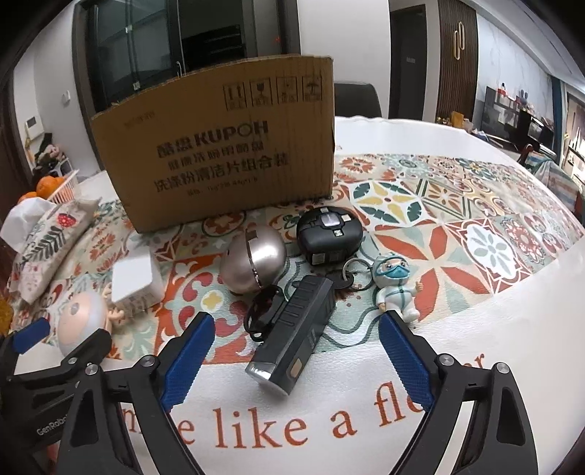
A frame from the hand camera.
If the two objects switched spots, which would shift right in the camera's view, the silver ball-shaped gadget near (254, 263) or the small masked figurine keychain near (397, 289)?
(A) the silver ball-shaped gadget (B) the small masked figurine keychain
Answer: (A)
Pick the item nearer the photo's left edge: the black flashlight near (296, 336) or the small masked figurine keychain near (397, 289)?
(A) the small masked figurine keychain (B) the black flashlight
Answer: (B)
